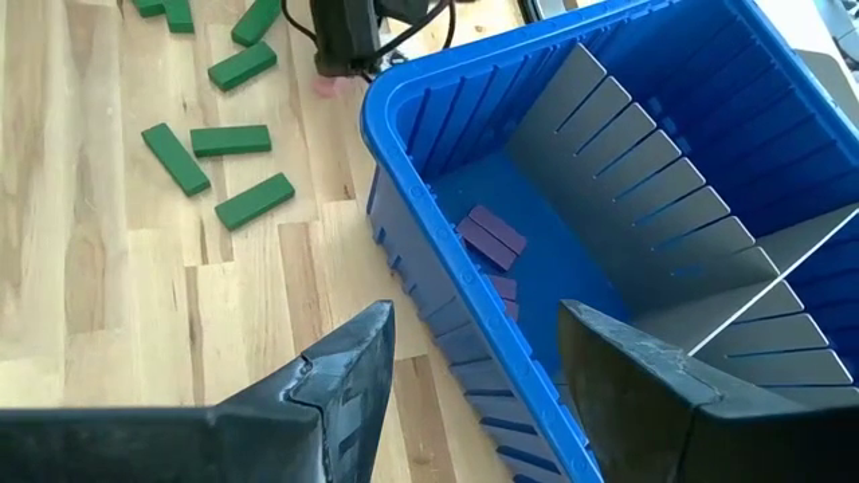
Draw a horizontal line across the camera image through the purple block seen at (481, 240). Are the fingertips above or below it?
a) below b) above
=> a
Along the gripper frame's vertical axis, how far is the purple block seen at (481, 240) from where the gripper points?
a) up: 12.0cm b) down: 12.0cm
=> b
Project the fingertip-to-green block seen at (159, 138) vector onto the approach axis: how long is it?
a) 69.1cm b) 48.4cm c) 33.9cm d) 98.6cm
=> c
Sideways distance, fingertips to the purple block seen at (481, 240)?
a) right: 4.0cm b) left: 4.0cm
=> a
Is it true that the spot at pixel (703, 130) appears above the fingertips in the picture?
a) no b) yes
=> b
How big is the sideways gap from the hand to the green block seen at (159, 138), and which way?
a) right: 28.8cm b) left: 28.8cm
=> b
